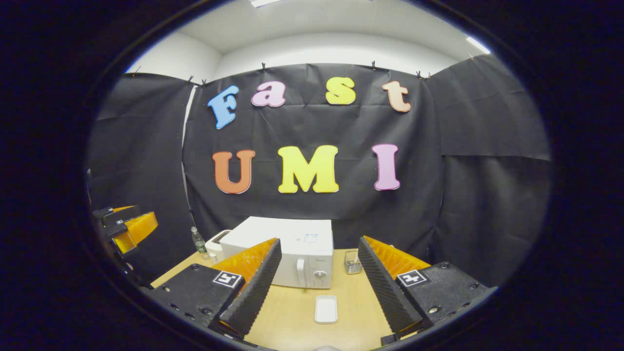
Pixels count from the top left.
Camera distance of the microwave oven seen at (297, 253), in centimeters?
43.3cm.
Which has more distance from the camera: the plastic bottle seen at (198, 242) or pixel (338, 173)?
Pixel (338, 173).
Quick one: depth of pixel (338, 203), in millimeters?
926mm.
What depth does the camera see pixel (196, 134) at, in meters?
0.771m.
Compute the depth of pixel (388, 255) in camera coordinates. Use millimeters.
97mm.
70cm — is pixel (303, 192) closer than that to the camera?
No.
